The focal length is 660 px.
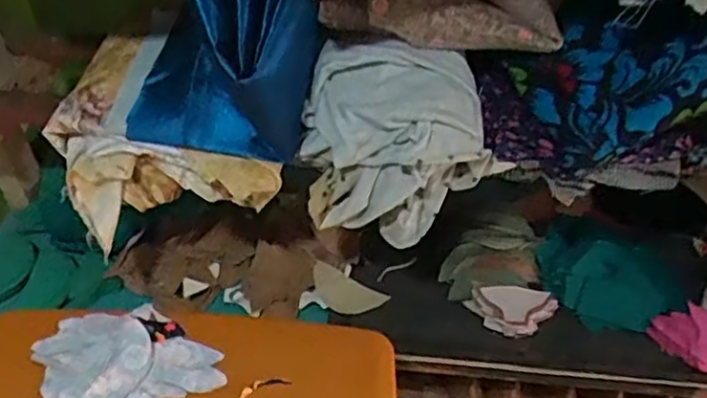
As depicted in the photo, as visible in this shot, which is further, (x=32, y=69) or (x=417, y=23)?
(x=32, y=69)

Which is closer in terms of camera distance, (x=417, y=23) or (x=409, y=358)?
(x=417, y=23)

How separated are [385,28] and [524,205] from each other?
448 millimetres

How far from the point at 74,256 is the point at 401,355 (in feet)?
1.579

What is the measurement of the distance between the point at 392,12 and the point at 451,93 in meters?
0.103

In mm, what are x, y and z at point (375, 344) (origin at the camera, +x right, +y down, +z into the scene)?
(24, 158, 717)

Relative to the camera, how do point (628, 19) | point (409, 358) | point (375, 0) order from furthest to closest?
point (409, 358), point (375, 0), point (628, 19)

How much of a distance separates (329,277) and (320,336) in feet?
0.573

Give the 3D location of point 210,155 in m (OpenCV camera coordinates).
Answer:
(-0.149, -0.045, 0.692)

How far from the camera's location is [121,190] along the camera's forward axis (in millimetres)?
722

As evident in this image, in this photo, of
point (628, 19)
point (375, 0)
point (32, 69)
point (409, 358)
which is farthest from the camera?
point (32, 69)

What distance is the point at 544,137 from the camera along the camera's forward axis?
688 millimetres

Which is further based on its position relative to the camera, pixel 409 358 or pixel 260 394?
pixel 409 358

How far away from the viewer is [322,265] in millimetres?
908

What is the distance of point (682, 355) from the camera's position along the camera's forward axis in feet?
2.755

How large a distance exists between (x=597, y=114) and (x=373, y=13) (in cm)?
24.7

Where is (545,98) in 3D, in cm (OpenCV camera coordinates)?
(20.4, -10.7, 71.5)

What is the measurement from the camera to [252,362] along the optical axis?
2.320 feet

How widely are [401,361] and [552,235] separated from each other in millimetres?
281

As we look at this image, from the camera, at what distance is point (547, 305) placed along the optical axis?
0.874 m

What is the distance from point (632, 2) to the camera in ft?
1.909

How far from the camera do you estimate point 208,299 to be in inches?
35.32

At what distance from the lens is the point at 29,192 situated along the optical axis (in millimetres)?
1009
